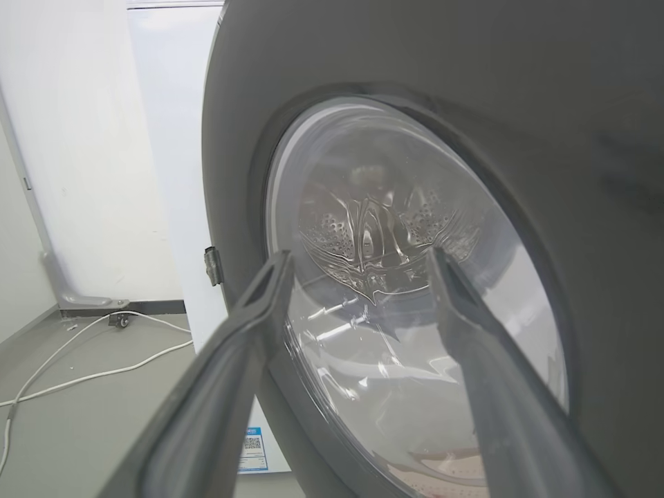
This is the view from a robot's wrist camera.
Query: Along the viewing direction, how far away is the white wall at pixel 79,137?
Result: Approximately 1002 mm
Query: Which is more close to camera, the spot at 33,398 or the spot at 161,108?
Result: The spot at 161,108
Query: What's the straight distance from the spot at 169,43 over to the white wall at pixel 79,137?
Result: Approximately 840 mm
Query: I'd like the distance from the camera to the spot at 194,115.
Result: Approximately 391 mm
Query: Report the depth value at the spot at 176,49.
Result: Approximately 366 mm
Query: Which of these is closer to the viewer: the spot at 169,43 or the spot at 149,377?
Result: The spot at 169,43
Query: From where this photo was taken, how far away is the spot at 187,115?
Result: Approximately 392 mm
